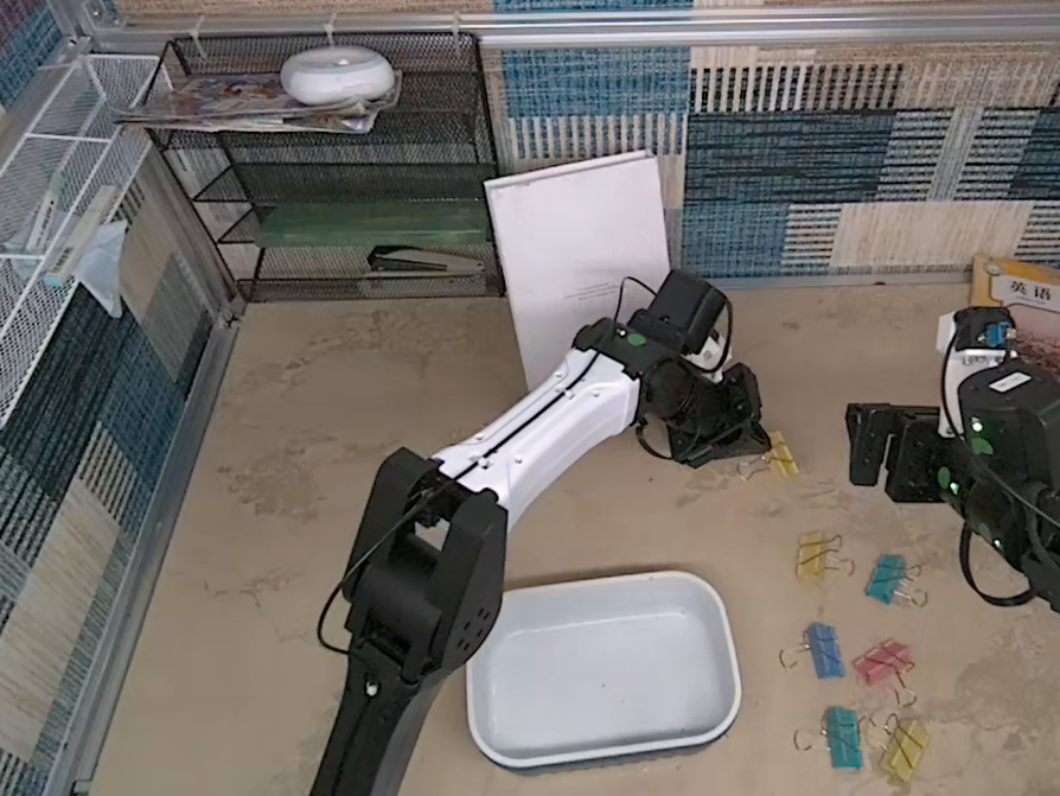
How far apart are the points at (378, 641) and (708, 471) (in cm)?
51.4
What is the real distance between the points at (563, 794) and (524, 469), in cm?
39.1
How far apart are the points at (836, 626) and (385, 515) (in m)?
0.523
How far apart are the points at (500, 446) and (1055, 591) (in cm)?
35.4
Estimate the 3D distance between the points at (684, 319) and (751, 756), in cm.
41.9
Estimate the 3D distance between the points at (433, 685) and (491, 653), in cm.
27.8
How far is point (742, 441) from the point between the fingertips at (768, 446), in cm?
8.2
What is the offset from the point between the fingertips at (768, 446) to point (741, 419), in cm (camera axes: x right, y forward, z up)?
-4.0, -9.0, 3.3
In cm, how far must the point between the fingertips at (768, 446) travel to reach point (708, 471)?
13.3
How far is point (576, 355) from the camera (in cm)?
70.5
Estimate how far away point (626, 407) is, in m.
0.698
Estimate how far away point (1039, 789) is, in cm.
82.3
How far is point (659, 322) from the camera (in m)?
0.784
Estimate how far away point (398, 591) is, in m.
0.589
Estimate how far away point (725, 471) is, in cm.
104.3
